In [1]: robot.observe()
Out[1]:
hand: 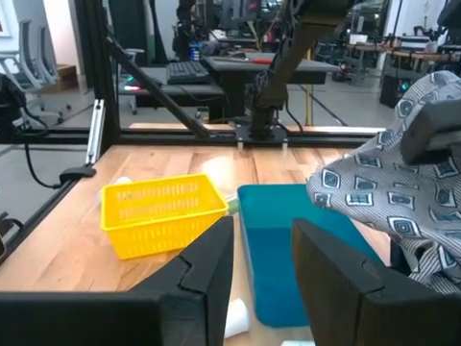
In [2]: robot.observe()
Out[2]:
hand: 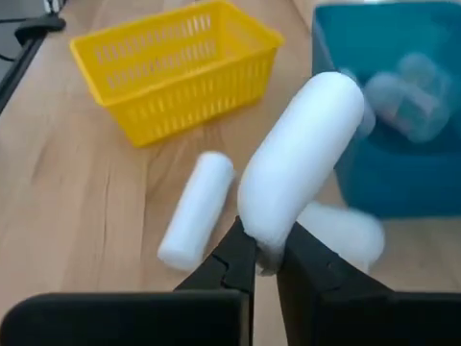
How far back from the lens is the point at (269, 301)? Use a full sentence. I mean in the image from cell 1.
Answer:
The camera sees the point at (269, 301) at a depth of 291 millimeters.
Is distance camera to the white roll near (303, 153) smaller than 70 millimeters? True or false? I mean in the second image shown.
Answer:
False
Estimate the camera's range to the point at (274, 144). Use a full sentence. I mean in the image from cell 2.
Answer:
From the lens, the point at (274, 144) is about 101 millimeters away.
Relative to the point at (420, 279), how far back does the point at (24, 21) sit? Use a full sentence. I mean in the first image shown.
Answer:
The front-to-back separation from the point at (420, 279) back to the point at (24, 21) is 3243 millimeters.
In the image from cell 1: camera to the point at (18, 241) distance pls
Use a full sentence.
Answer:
The estimated depth of the point at (18, 241) from the camera is 421 millimeters.
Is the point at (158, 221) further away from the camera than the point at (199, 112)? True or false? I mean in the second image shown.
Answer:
False
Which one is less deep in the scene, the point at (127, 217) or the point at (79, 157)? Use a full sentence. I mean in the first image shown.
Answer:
Out of the point at (127, 217) and the point at (79, 157), closest to the camera is the point at (127, 217).
